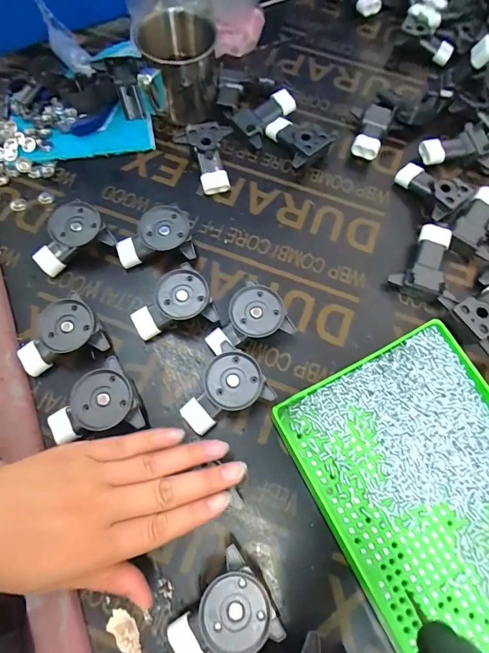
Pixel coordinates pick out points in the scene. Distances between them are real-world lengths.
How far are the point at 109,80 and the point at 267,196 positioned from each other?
0.655ft

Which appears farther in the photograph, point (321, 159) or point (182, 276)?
point (321, 159)

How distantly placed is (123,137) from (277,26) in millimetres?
265

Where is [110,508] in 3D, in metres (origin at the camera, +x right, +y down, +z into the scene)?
(-0.078, 0.106, 0.211)

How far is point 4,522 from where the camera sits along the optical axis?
193 mm

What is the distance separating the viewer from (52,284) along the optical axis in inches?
12.33

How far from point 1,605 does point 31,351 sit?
0.585 ft

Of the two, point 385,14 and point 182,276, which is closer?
point 182,276

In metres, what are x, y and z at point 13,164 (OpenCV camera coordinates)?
(-0.223, -0.157, 0.348)

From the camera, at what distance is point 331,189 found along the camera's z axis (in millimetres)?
363

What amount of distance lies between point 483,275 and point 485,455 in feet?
0.523

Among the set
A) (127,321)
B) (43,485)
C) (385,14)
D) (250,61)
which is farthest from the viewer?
(385,14)

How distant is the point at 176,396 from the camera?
286 millimetres

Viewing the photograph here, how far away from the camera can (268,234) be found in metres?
0.341

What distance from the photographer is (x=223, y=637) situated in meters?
0.214

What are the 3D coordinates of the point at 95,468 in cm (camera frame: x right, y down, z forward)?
(-9.0, 8.6, 21.8)

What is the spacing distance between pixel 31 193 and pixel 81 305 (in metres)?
0.152

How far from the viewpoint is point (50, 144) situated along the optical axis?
35.6cm

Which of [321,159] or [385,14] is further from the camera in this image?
[385,14]

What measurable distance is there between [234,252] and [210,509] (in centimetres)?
21.4

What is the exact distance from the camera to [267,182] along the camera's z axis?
0.360m

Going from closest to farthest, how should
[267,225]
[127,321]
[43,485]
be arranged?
[43,485] → [127,321] → [267,225]

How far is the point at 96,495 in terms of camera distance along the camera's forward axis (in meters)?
0.210
